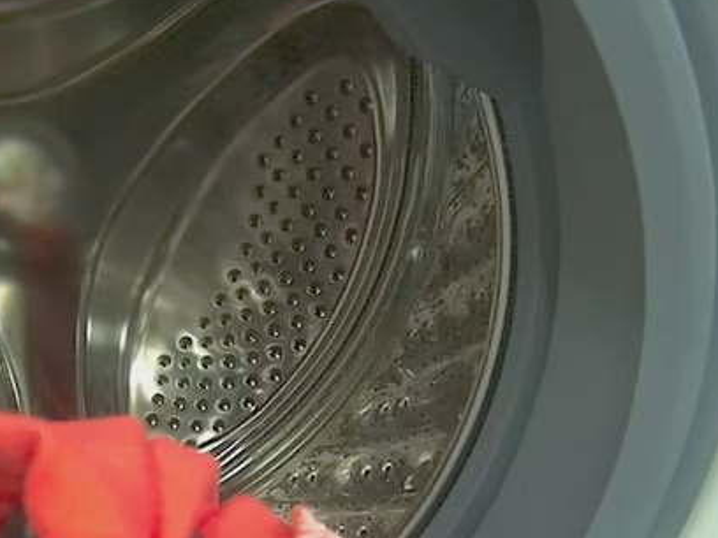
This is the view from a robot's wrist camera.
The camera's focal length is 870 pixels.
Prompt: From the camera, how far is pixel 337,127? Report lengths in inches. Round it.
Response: Roughly 20 inches.

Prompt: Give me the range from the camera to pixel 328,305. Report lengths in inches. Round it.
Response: The depth is 21 inches.

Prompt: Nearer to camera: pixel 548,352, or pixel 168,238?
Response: Pixel 548,352 is in front.

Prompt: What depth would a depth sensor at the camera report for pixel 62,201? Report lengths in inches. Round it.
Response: 19 inches from the camera.

